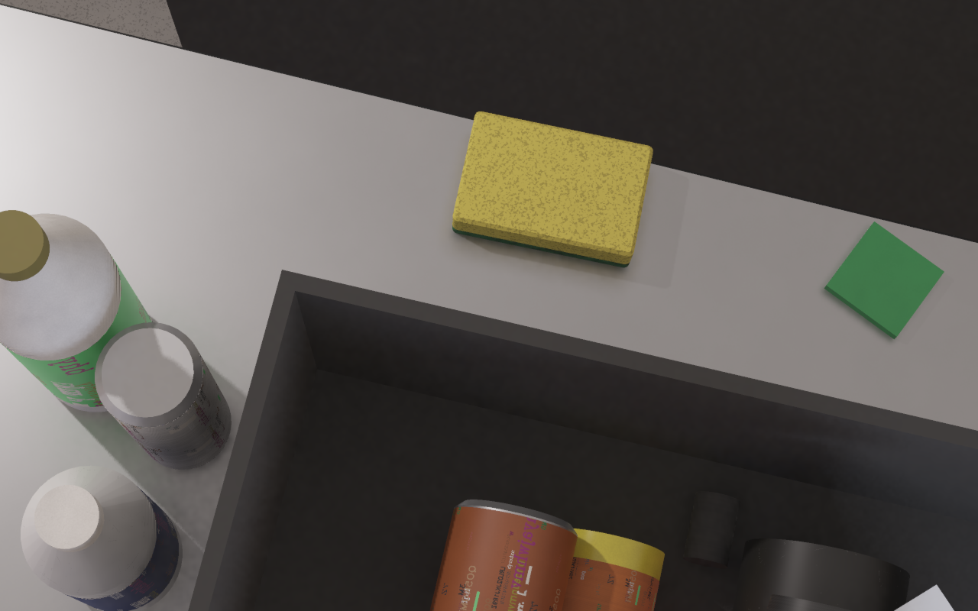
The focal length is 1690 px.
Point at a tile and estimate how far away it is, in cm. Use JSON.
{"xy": [884, 280], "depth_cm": 98.7}
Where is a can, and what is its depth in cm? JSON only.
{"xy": [163, 395], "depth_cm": 82.5}
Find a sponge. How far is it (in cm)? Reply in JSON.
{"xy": [552, 189], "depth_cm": 97.4}
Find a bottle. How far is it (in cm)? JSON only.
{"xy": [61, 302], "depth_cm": 79.5}
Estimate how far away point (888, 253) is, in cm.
99.2
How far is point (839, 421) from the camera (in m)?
0.805
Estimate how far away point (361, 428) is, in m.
0.957
